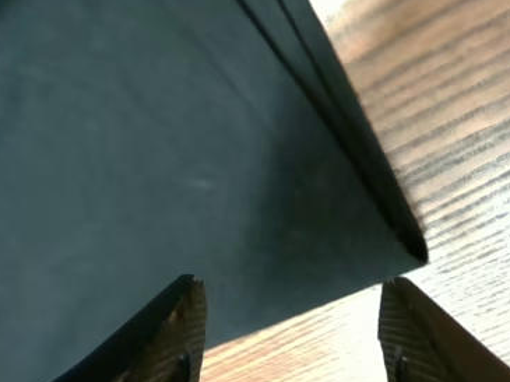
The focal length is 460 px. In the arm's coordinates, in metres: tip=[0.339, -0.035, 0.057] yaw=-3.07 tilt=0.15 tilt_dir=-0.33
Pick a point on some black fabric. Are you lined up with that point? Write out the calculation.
Black fabric: pixel (109, 135)
Where the gripper would land: (317, 168)
Offset right in the image ≈ -0.076 m
Offset up in the image ≈ 0.007 m
Image right, in the arm's axes = (cos(yaw), sin(yaw)) = (cos(-3.07), sin(-3.07)) = (-0.997, -0.072)
Image up, in the arm's axes = (-sin(yaw), cos(yaw)) = (0.072, -0.997)
Move = offset right × image right + offset up × image up = -0.076 × (-0.997, -0.072) + 0.007 × (0.072, -0.997) = (0.076, -0.002) m
New position = tip + move = (0.339, -0.035) + (0.076, -0.002) = (0.415, -0.037) m
Length of the move = √(0.076² + (-0.002)²) = 0.076 m
Lined up (within 0.02 m)? 0.076 ≥ 0.02, so no
